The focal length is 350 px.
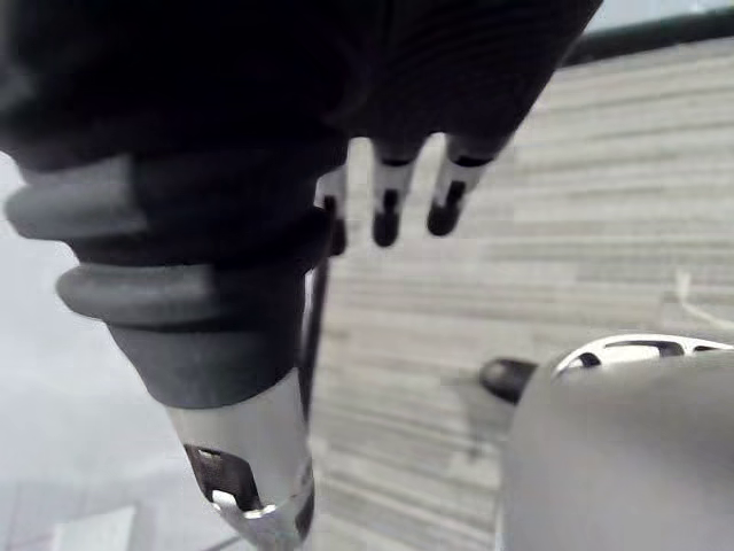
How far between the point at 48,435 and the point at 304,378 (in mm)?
423

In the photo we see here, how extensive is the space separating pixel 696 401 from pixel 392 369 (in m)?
0.51

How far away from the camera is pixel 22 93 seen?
3.7 cm

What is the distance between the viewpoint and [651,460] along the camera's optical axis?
5.19 inches

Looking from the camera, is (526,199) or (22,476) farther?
(526,199)

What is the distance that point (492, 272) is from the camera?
23.13 inches

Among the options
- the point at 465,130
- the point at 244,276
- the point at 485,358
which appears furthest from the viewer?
the point at 485,358

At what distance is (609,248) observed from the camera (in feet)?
1.66

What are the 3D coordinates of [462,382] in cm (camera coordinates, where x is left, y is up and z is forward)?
(-17.9, -15.8, 57.9)

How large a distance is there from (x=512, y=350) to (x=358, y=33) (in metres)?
0.57

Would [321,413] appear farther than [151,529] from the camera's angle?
Yes

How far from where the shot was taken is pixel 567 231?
21.30 inches

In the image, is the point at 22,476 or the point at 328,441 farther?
the point at 328,441

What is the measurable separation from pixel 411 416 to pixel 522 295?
0.916 feet

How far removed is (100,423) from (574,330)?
0.63 m

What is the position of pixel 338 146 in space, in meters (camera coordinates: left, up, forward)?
(0.003, 0.026, 0.062)

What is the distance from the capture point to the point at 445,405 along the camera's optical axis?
58.4 cm

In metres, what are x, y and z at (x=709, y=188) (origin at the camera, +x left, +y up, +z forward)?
(-0.478, 0.136, 0.455)

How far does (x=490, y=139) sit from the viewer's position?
0.10 metres

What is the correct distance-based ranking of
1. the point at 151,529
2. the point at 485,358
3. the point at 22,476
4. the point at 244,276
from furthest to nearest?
the point at 485,358 > the point at 151,529 > the point at 22,476 > the point at 244,276

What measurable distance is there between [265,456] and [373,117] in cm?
8.3

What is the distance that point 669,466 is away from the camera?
126mm

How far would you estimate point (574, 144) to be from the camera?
559 millimetres
